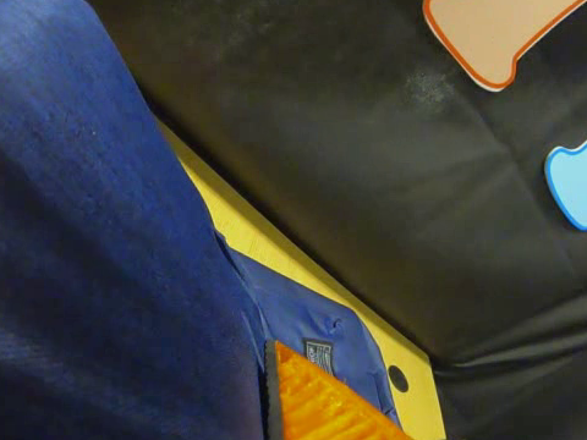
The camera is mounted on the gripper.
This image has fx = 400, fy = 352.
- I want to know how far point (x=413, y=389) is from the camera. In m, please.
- 0.529 meters.
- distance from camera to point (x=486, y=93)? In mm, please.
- 368 millimeters.
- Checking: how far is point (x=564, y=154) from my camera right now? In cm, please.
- 40.3 centimeters.
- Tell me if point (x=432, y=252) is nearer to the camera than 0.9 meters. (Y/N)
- Y.
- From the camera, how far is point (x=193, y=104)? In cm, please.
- 40.0 centimeters.
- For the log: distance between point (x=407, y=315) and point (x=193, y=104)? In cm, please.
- 45.1 centimeters.
